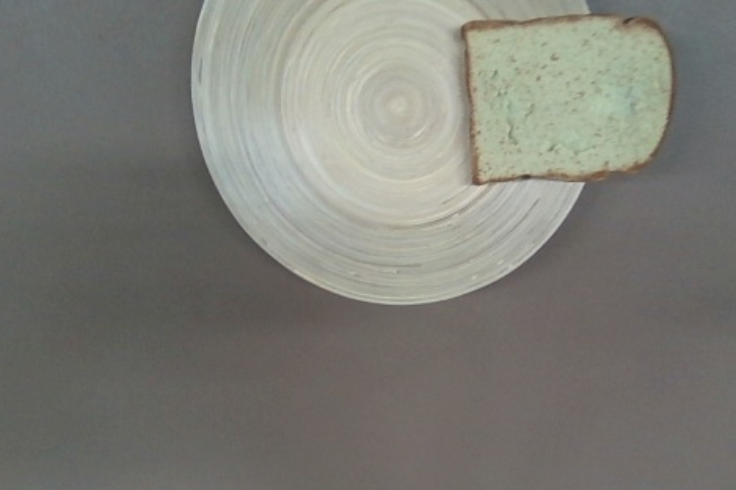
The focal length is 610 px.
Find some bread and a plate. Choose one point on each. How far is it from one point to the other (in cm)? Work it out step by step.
Bread: at (570, 91), depth ~ 42.5 cm
Plate: at (330, 99), depth ~ 46.7 cm
Offset in the image plane ~ 17.5 cm
Depth offset = 46.7 - 42.5 = 4.2 cm
Distance = sqrt(offset in the image plane**2 + depth offset**2) = sqrt(17.5**2 + 4.2**2) = 18.0 cm
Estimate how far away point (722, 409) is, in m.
0.588
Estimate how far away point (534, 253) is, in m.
0.530
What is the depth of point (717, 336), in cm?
55.5
